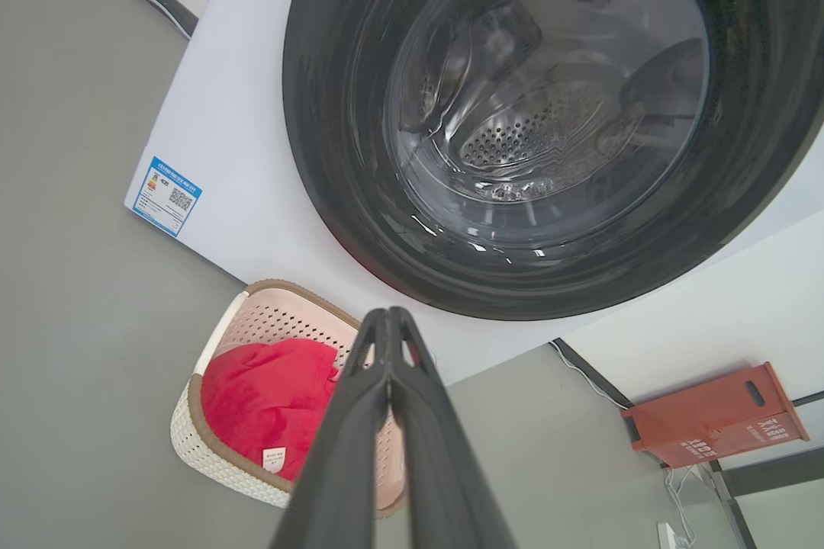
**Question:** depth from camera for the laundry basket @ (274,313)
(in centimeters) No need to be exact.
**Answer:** 52 cm

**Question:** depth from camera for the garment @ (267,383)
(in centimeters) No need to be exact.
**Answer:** 46 cm

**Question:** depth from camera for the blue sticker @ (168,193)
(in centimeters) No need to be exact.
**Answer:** 51 cm

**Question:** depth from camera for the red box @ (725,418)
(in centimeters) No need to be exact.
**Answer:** 130 cm

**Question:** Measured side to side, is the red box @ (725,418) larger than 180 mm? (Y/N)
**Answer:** Y

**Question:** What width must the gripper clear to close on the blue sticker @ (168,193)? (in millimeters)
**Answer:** 72 mm

